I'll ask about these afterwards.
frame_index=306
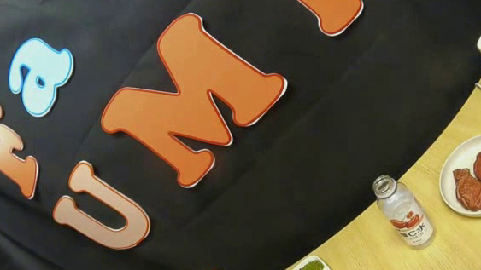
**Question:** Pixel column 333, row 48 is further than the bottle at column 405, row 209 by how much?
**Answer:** That's about 187 mm.

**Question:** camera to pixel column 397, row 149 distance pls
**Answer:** Roughly 611 mm.

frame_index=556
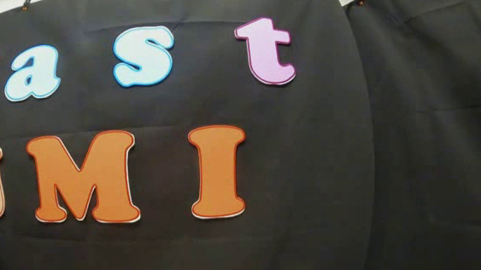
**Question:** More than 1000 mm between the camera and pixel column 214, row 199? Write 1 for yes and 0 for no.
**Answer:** 0

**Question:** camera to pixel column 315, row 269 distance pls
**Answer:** The depth is 825 mm.

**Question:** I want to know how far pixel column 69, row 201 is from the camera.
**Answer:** The camera is 663 mm from pixel column 69, row 201.

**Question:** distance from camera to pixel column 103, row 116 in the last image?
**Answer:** Estimated at 713 mm.

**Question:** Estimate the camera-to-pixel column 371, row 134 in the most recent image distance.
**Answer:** 907 mm, roughly.

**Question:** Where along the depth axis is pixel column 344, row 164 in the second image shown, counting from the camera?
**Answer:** 872 mm.

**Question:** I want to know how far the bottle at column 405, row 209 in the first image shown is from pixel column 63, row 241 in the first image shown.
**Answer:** That's roughly 927 mm.

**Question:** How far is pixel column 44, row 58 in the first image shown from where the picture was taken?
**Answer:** Roughly 541 mm from the viewpoint.

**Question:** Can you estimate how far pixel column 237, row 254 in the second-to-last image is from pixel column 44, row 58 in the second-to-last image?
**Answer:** Roughly 786 mm in a straight line.

